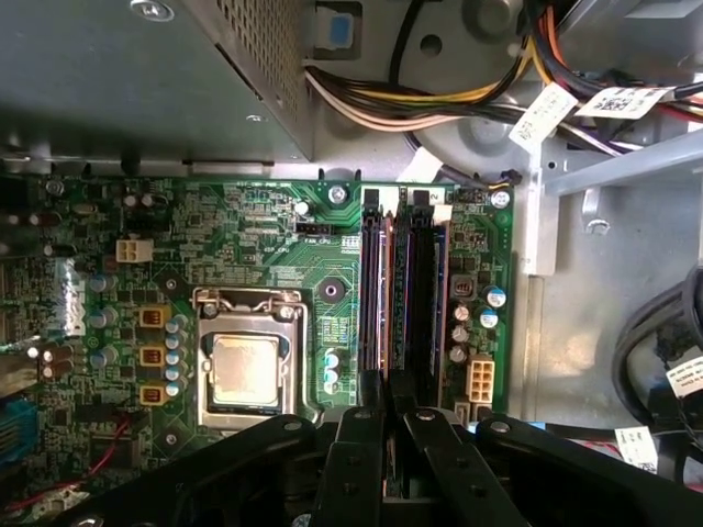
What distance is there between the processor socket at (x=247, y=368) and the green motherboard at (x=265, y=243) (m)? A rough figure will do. 0.06
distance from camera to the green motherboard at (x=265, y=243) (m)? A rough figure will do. 0.20
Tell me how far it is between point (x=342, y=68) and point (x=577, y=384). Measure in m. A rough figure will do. 0.19
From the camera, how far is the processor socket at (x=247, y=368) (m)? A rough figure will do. 0.20
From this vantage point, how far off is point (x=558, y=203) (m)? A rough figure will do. 0.20
